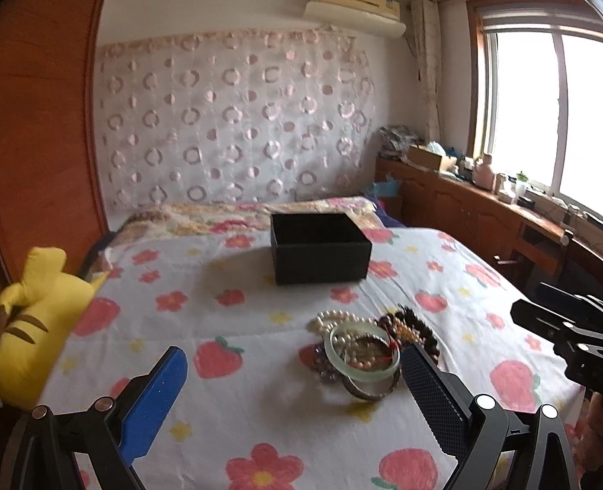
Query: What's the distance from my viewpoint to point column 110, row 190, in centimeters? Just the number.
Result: 178.3
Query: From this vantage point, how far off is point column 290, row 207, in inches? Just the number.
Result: 58.4
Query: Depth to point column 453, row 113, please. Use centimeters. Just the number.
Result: 177.3
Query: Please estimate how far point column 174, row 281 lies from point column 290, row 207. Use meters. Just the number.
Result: 1.174
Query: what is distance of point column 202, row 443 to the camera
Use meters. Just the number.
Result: 0.148
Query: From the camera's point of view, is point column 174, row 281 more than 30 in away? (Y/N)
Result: N
